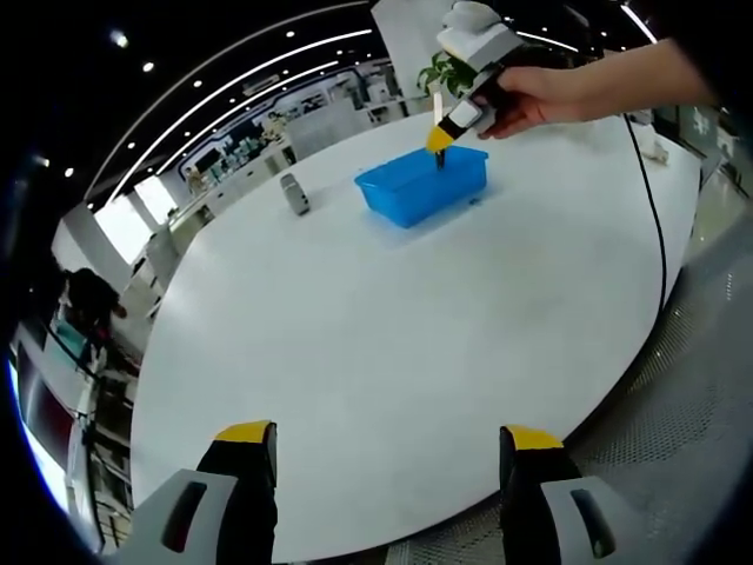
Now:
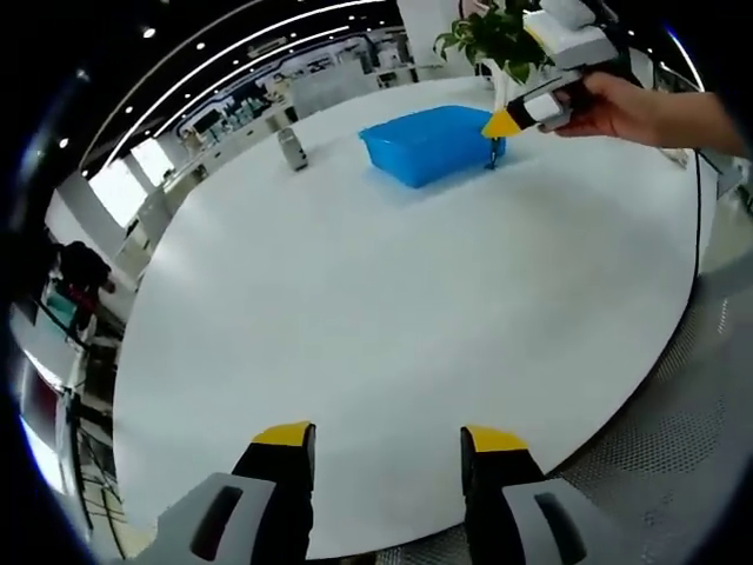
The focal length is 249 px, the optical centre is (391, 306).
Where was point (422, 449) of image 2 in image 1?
[425, 453]
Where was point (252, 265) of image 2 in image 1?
[265, 304]
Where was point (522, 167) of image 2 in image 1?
[505, 198]
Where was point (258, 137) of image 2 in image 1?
[259, 178]
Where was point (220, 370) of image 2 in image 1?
[239, 397]
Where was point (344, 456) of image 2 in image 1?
[355, 464]
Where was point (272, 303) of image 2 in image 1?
[286, 337]
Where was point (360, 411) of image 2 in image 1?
[369, 425]
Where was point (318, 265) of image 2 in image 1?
[326, 302]
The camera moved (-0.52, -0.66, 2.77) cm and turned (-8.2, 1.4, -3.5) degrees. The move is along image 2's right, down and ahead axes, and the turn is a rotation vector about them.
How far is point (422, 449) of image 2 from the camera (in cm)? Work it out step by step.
Same point in image 1: (425, 453)
Lens distortion: too large to triangulate
Depth by eye ≈ 12.6 cm
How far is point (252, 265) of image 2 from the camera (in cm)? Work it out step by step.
Same point in image 1: (265, 304)
Lens distortion: too large to triangulate
Depth by eye ≈ 25.6 cm
